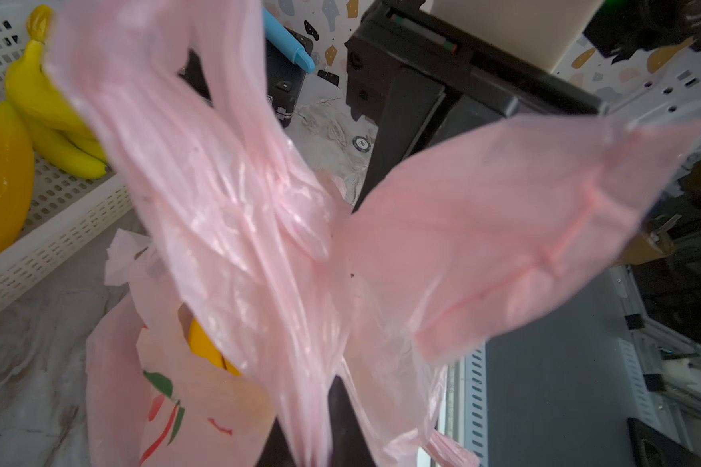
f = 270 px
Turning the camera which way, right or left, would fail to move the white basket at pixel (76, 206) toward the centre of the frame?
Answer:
Right.
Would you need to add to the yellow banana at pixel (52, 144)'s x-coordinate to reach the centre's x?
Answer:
Yes.
